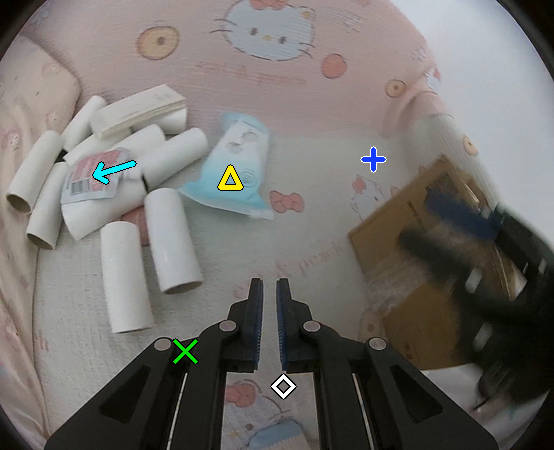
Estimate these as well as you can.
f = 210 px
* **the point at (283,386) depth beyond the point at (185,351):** 124 mm
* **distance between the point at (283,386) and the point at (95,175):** 307 mm
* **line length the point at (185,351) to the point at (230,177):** 202 mm
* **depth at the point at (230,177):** 237 mm
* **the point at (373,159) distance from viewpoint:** 489 mm
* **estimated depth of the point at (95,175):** 157 mm
